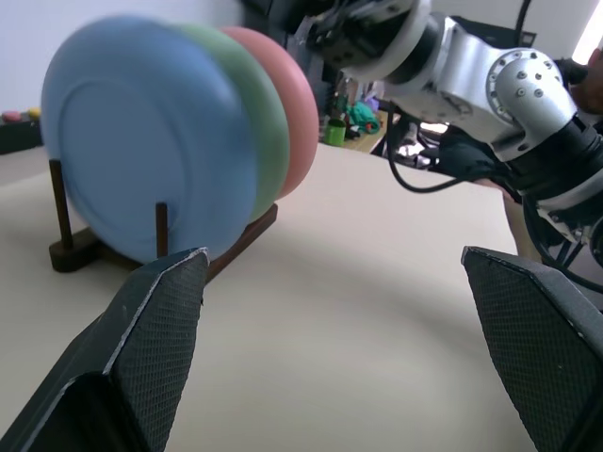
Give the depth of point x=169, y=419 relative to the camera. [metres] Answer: Around 0.073 m.
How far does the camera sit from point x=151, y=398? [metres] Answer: Approximately 0.066 m.
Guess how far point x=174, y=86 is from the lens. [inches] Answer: 8.9 in or so.
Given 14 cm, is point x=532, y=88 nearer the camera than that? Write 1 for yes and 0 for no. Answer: 0
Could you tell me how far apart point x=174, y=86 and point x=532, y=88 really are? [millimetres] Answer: roughly 230 mm
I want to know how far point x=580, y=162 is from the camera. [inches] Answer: Roughly 9.8 in from the viewpoint.
